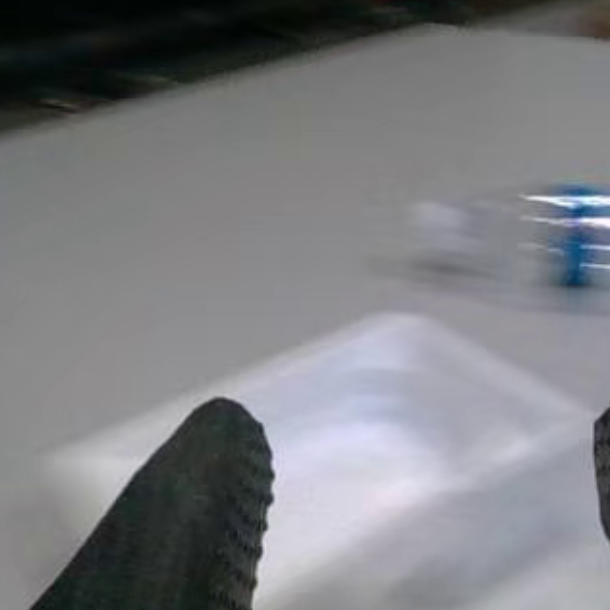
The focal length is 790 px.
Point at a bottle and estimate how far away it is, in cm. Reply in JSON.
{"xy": [570, 236], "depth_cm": 40.2}
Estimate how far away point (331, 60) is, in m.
0.958
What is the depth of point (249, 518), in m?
0.091
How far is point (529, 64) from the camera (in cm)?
91.3
